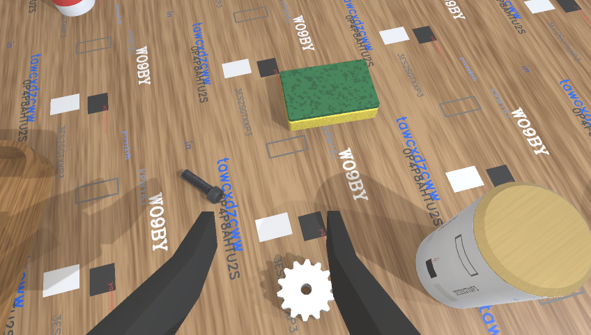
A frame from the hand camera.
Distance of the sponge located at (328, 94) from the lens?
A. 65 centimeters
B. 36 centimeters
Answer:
B. 36 centimeters
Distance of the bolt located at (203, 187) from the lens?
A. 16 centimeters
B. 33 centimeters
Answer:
B. 33 centimeters
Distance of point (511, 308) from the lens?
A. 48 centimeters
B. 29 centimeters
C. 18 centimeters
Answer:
B. 29 centimeters
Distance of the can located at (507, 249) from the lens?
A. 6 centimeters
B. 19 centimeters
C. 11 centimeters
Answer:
B. 19 centimeters
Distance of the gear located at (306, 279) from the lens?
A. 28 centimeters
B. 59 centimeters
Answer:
A. 28 centimeters
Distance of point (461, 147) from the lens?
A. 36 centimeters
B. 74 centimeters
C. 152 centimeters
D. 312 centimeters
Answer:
A. 36 centimeters
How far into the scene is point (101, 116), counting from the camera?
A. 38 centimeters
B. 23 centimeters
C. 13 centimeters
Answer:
A. 38 centimeters
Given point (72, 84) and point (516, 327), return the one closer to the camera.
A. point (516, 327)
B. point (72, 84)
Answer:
A. point (516, 327)
